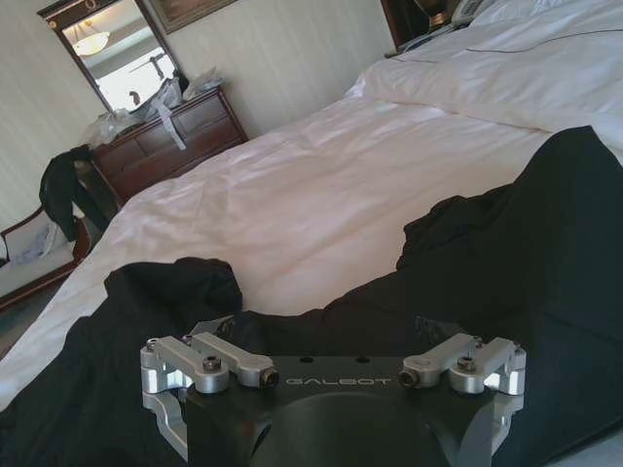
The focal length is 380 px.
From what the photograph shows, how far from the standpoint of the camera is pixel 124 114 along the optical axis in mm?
2933

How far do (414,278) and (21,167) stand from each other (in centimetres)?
389.7

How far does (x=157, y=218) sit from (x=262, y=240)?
620 millimetres

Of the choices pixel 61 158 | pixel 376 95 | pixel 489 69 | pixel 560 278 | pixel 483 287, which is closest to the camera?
pixel 560 278

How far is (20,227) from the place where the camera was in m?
3.30

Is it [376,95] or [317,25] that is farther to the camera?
[317,25]

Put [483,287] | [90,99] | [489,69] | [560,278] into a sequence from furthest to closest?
1. [90,99]
2. [489,69]
3. [483,287]
4. [560,278]

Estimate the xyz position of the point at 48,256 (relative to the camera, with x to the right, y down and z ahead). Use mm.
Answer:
(-1928, 149, 2822)

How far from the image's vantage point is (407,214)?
51.5cm

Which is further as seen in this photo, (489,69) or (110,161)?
(110,161)

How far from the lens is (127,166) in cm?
296.8

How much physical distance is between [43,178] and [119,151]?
0.54 m

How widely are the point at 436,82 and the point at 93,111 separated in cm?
318.5

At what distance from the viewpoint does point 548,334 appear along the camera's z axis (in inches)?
9.12

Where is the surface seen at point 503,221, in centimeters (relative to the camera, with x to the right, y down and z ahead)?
(15.8, -1.2, 30.4)

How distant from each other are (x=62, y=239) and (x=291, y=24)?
2.53 m

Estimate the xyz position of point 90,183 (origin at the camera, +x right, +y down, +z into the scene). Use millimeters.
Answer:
(-1589, -390, 2779)

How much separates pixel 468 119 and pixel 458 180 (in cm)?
25.7

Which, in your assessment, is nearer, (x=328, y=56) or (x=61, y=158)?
(x=61, y=158)

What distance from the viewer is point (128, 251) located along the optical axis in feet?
3.17

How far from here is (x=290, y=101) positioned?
345.8 cm

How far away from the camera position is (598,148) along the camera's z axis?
27.8 cm

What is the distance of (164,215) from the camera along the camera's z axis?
1161 millimetres
